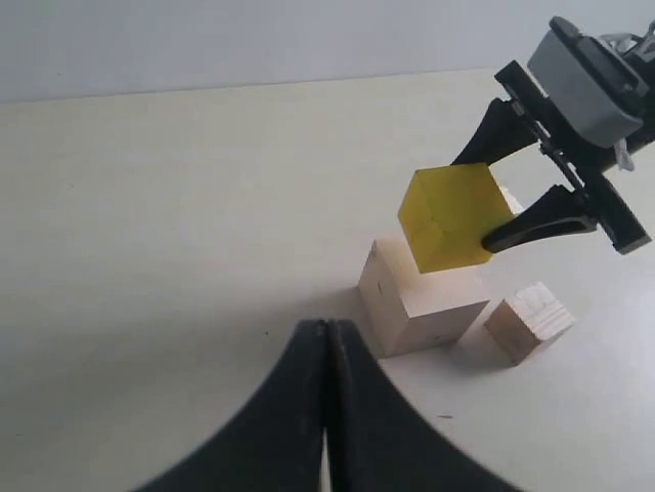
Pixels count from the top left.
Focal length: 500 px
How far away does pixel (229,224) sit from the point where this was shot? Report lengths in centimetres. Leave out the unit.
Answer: 53.3
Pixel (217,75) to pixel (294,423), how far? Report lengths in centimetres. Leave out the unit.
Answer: 64.4
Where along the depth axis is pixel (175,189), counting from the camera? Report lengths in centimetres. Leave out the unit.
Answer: 55.3
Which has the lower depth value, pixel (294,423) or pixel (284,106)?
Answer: pixel (294,423)
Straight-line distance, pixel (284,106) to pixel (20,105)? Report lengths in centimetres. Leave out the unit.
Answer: 31.2
